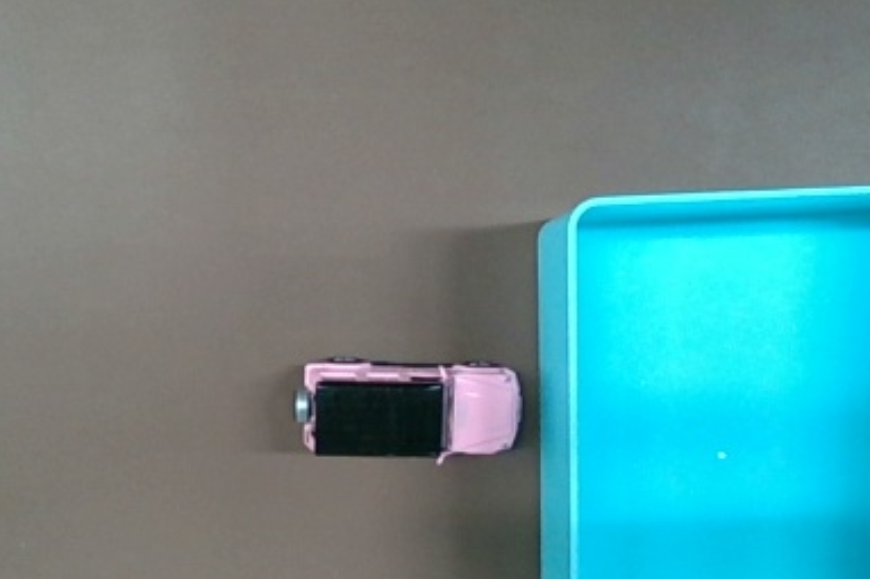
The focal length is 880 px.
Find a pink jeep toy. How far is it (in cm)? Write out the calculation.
Pixel: (357, 407)
Edges: (296, 407), (518, 412)
Apparent size = sqrt((518 - 296)**2 + (412 - 407)**2) = 222 px
Real size ~ 12.8 cm
Distance from the camera = focal length * real size / apparent size = 880 * 12.8 / 222 = 50.7 cm
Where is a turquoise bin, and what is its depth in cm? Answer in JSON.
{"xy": [796, 378], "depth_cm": 53.6}
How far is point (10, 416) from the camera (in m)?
0.534
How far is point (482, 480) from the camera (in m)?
0.544
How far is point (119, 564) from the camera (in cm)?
54.7
